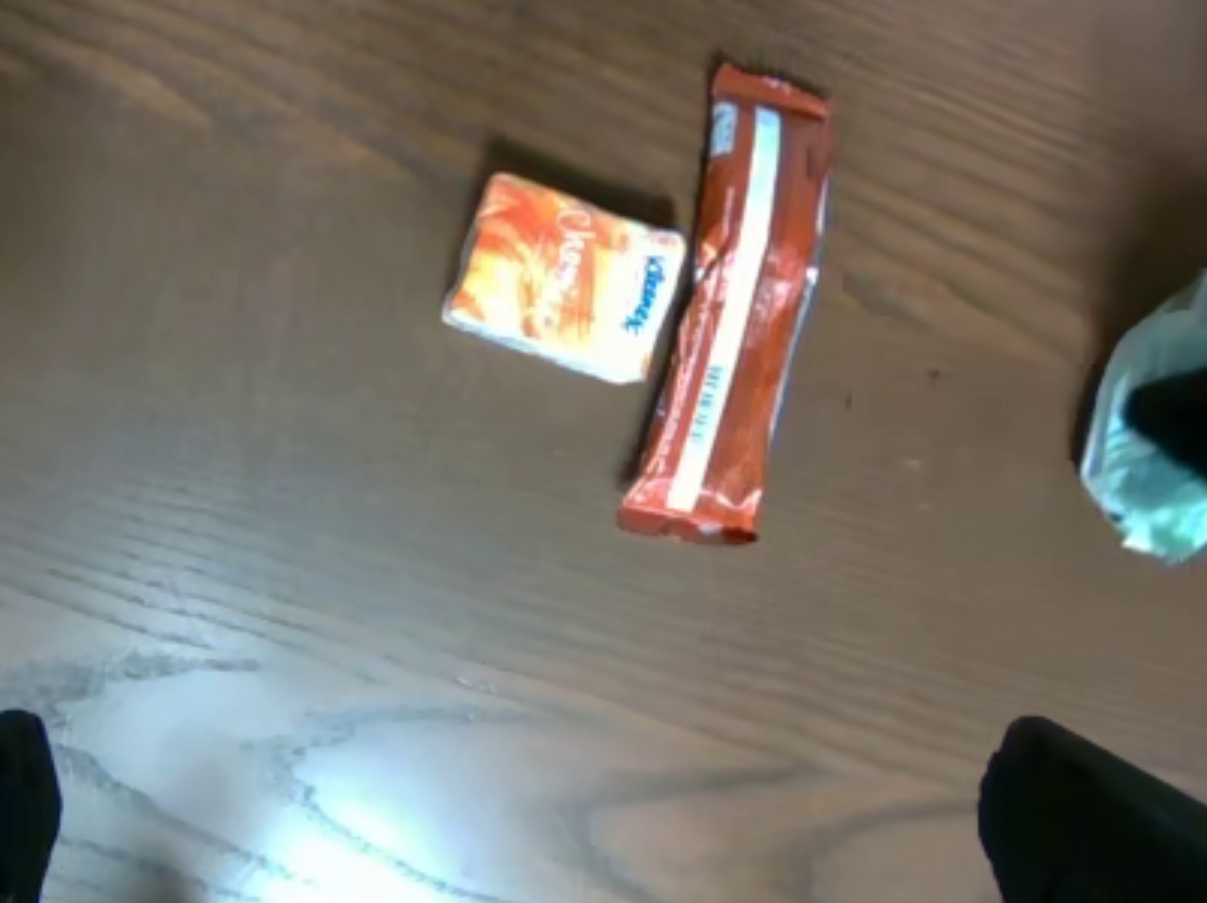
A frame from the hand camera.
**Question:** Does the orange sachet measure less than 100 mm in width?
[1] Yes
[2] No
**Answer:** [1]

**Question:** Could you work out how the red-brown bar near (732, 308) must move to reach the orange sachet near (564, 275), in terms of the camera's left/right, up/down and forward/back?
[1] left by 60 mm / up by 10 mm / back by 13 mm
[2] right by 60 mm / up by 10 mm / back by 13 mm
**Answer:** [1]

